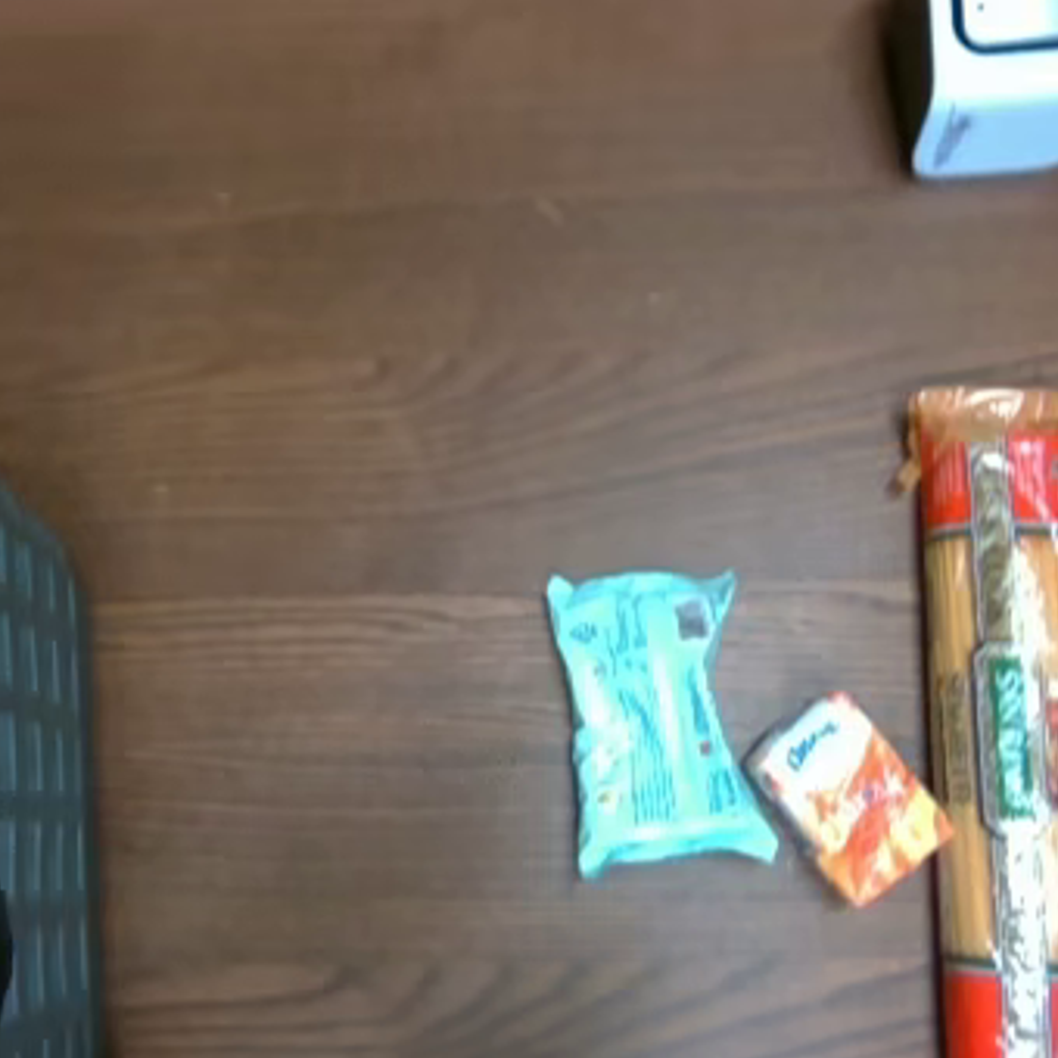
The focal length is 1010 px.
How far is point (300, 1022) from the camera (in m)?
0.425
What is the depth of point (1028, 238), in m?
0.514
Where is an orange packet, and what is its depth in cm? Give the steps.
Position in the image: (844, 788)
Opposite edges: (793, 724), (905, 873)
Apparent size = sqrt((905 - 793)^2 + (873 - 724)^2) = 186 px
Actual size ≈ 7.3 cm
Depth = focal length * actual size / apparent size = 1010 * 7.3 / 186 = 39.6 cm
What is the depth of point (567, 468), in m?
0.488
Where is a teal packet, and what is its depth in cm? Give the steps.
Position in the image: (636, 620)
Opposite edges: (645, 572), (678, 854)
Apparent size = sqrt((678 - 645)^2 + (854 - 572)^2) = 284 px
Actual size ≈ 12.3 cm
Depth = focal length * actual size / apparent size = 1010 * 12.3 / 284 = 43.7 cm
